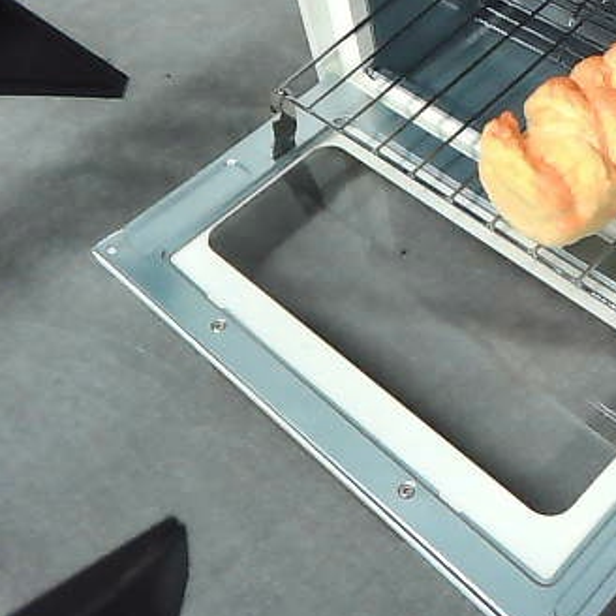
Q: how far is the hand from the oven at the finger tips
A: 0.281 metres
